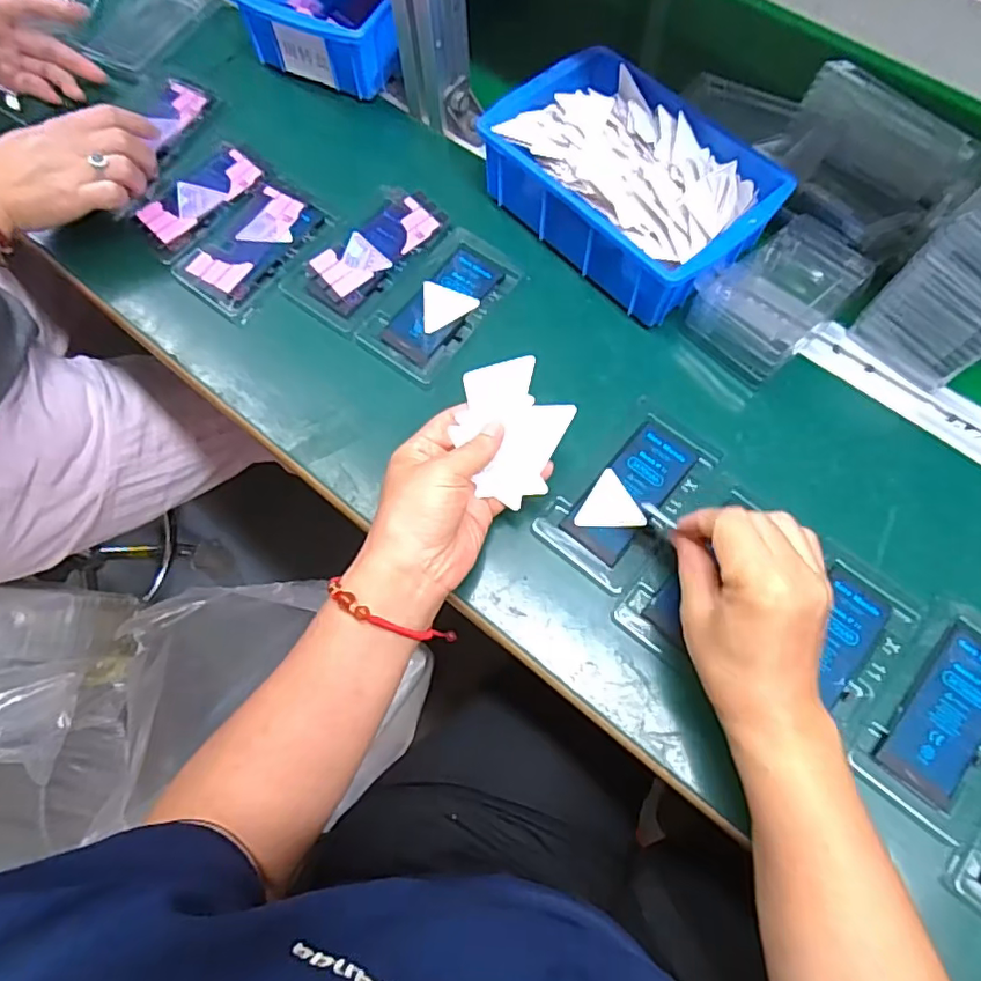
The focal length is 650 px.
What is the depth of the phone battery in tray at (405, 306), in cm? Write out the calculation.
Edge pixels: (488, 246), (388, 363)
Physical span ≈ 11.7 cm
Span in pixels = √((488 - 388)² + (363 - 246)²) = 154 px
Distance = focal length × physical span / span in pixels = 650 × 11.7 / 154 = 49.4 cm
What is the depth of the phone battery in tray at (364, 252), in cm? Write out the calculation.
Edge pixels: (423, 195), (311, 313)
Physical span ≈ 12.7 cm
Span in pixels = √((423 - 311)² + (313 - 195)²) = 163 px
Distance = focal length × physical span / span in pixels = 650 × 12.7 / 163 = 50.6 cm
